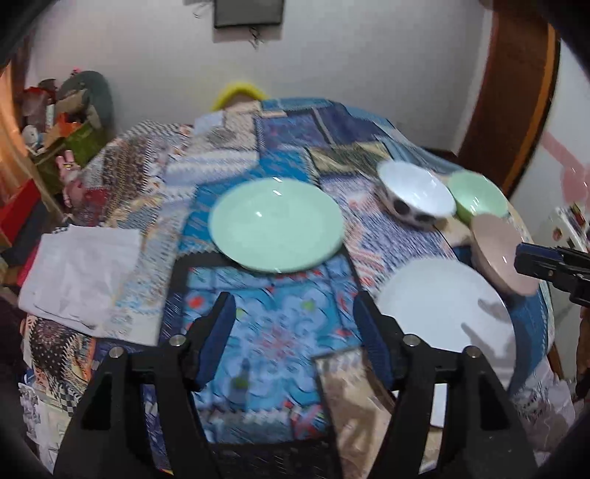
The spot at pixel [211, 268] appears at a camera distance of 26 cm.
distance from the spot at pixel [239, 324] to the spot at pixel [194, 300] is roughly 6 cm
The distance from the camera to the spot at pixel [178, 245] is 30 cm.
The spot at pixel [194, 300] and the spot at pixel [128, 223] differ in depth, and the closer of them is the spot at pixel [194, 300].
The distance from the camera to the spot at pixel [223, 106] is 123 cm.
